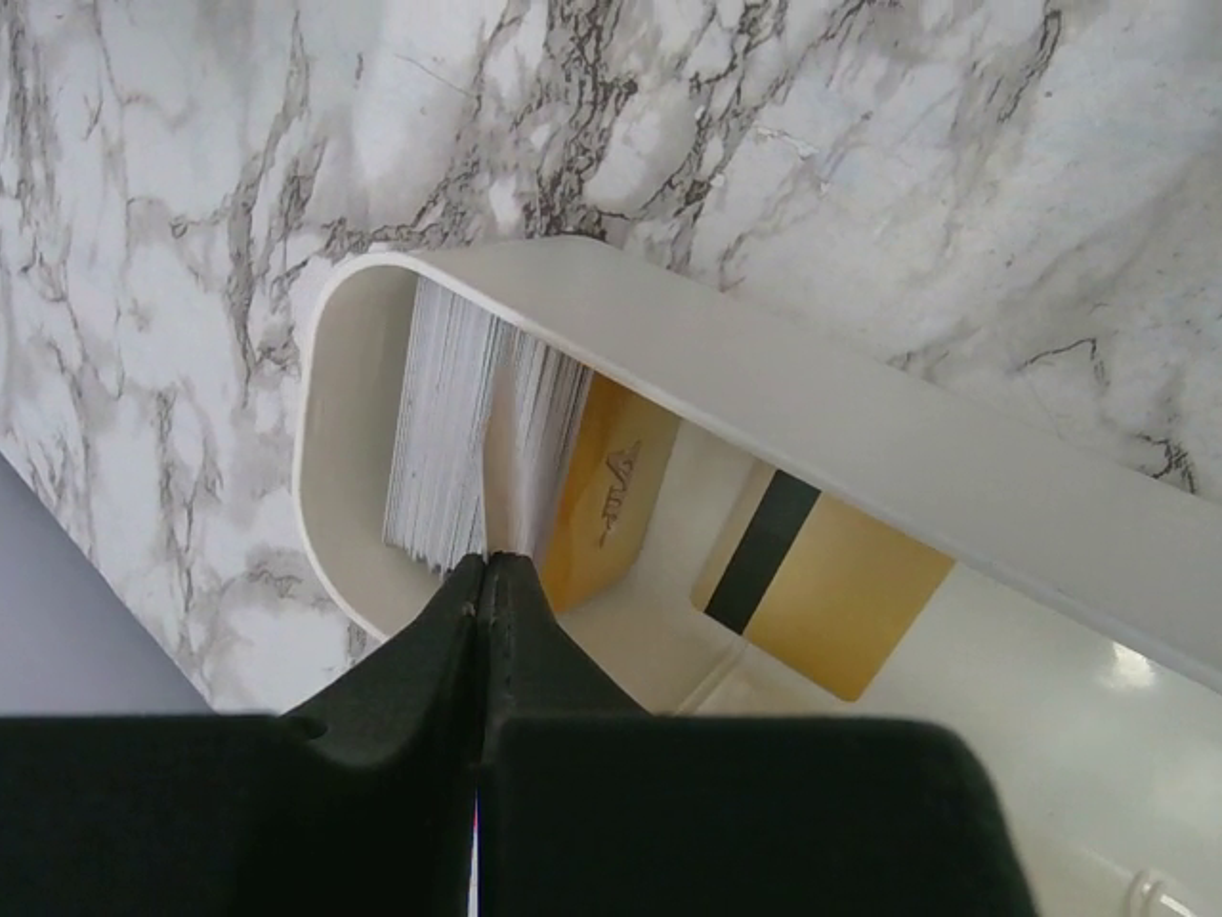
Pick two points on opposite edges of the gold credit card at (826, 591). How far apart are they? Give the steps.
Real span ≈ 5.4 cm
Edge pixels: (721, 536), (903, 632)
Span in the image = √((903 - 721)² + (632 - 536)²) = 206 px
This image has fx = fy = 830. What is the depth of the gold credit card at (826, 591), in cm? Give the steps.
Depth = focal length · real span / span in the image = 830 · 5.4 / 206 = 21.8 cm
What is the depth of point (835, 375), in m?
0.179
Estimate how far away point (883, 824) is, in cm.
3.1
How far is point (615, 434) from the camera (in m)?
0.206
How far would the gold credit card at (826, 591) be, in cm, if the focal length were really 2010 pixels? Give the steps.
Depth = focal length · real span / span in the image = 2010 · 5.4 / 206 = 52.7 cm
